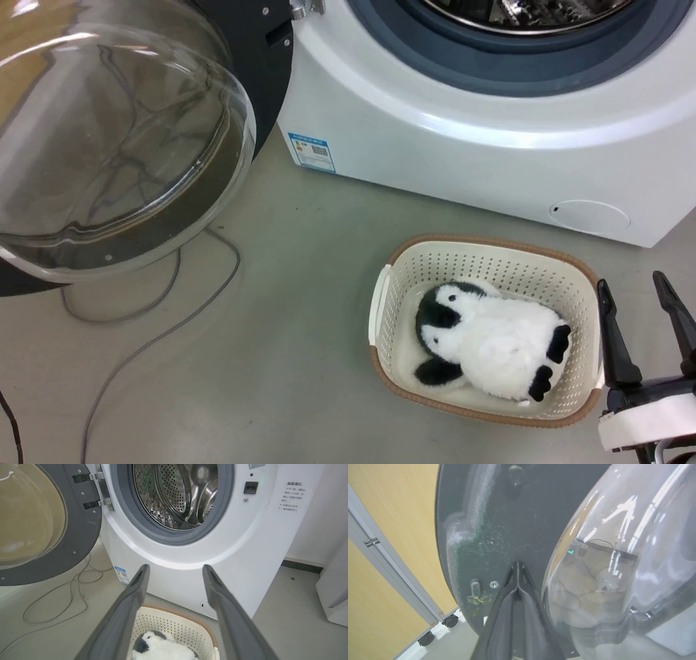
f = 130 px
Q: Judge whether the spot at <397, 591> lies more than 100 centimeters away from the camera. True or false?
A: false
